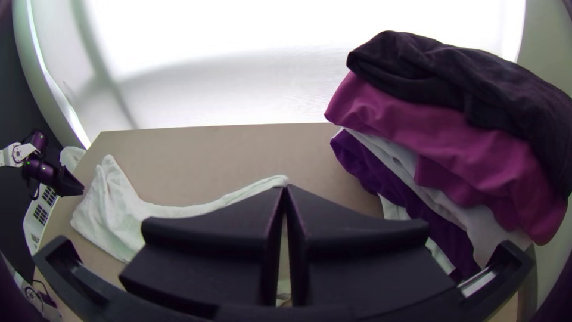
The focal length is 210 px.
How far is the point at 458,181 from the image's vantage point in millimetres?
129

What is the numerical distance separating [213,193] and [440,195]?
0.336 m

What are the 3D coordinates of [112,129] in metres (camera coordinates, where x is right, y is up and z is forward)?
(-0.775, 0.032, 0.669)

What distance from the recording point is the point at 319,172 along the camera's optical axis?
13.48 inches

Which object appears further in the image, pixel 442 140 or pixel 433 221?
pixel 433 221

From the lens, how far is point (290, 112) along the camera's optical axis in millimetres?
527

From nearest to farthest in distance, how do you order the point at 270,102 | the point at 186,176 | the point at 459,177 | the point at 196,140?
the point at 459,177 → the point at 186,176 → the point at 196,140 → the point at 270,102

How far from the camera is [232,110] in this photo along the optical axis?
543 mm

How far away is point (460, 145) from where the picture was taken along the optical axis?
0.128m

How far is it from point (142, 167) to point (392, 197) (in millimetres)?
513

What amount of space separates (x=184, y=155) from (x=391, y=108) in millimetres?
411

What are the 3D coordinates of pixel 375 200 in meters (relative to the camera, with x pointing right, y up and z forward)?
(0.137, -0.099, 0.285)

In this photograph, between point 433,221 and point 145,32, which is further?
point 145,32

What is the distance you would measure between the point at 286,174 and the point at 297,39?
0.279 metres

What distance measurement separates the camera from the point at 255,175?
35.4 centimetres

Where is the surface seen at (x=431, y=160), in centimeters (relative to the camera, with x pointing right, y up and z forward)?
(12.9, -2.1, 14.7)

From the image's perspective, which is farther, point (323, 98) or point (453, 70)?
point (323, 98)

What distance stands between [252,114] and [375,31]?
37.1 centimetres

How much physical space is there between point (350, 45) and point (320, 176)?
11.14 inches

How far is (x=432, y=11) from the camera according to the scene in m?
0.300

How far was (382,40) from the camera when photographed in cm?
20.4

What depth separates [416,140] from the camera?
0.162 m

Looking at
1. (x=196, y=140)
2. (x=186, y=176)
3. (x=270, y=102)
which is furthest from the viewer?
(x=270, y=102)
